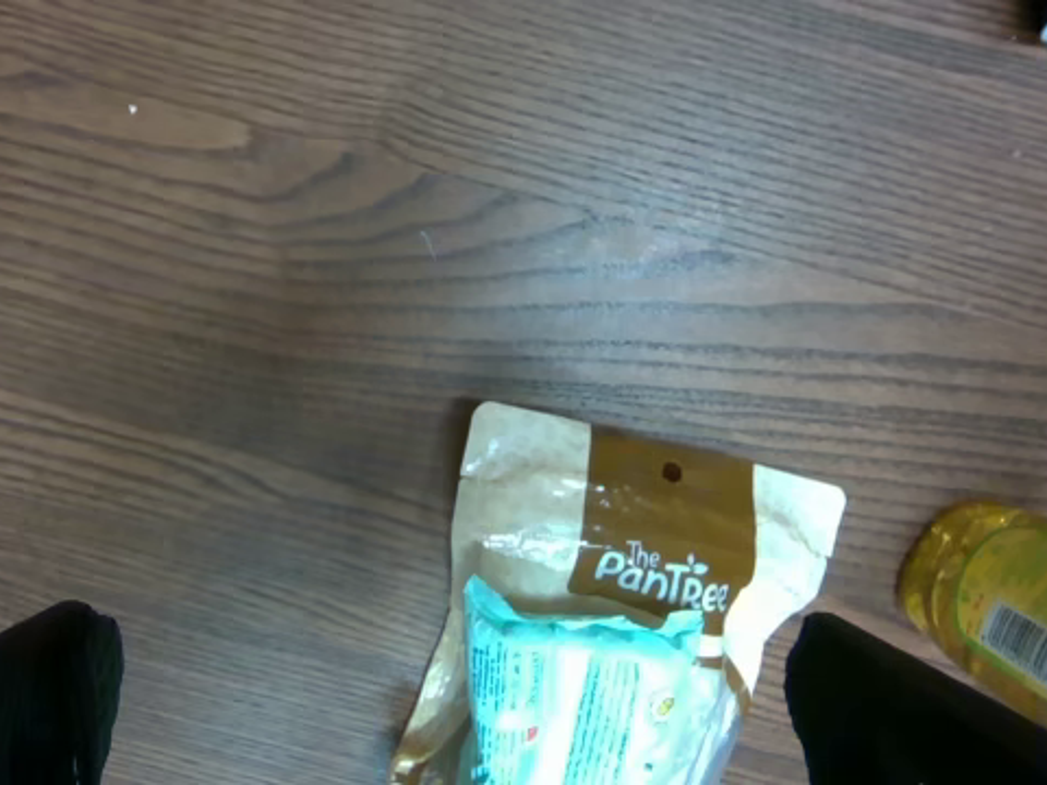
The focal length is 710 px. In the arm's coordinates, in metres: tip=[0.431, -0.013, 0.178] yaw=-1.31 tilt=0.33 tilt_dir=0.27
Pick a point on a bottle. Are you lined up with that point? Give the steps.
Bottle: pixel (1017, 585)
Going straight down, the gripper lands at: (444, 424)
Gap right in the image ≈ 0.190 m
Gap up in the image ≈ -0.044 m
Image right, in the arm's axes = (cos(yaw), sin(yaw)) = (cos(-1.31), sin(-1.31)) = (0.258, -0.966)
Image up, in the arm's axes = (-sin(yaw), cos(yaw)) = (0.966, 0.258)
Move = gap right × image right + gap up × image up = 0.190 × (0.258, -0.966) + (-0.044) × (0.966, 0.258) = (0.007, -0.195) m
New position = tip + move = (0.431, -0.013) + (0.007, -0.195) = (0.438, -0.208) m
Distance to move = √(0.007² + (-0.195)²) = 0.195 m
Lined up (within 0.02 m)? 0.195 ≥ 0.02, so no
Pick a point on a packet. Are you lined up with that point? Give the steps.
Packet: pixel (614, 524)
Going straight down, the gripper lands at: (444, 424)
Gap right in the image ≈ 0.059 m
Gap up in the image ≈ -0.028 m
Image right, in the arm's axes = (cos(yaw), sin(yaw)) = (cos(-1.31), sin(-1.31)) = (0.258, -0.966)
Image up, in the arm's axes = (-sin(yaw), cos(yaw)) = (0.966, 0.258)
Move = gap right × image right + gap up × image up = 0.059 × (0.258, -0.966) + (-0.028) × (0.966, 0.258) = (-0.012, -0.064) m
New position = tip + move = (0.431, -0.013) + (-0.012, -0.064) = (0.419, -0.077) m
Distance to move = √((-0.012)² + (-0.064)²) = 0.065 m
Lined up (within 0.02 m)? 0.065 ≥ 0.02, so no
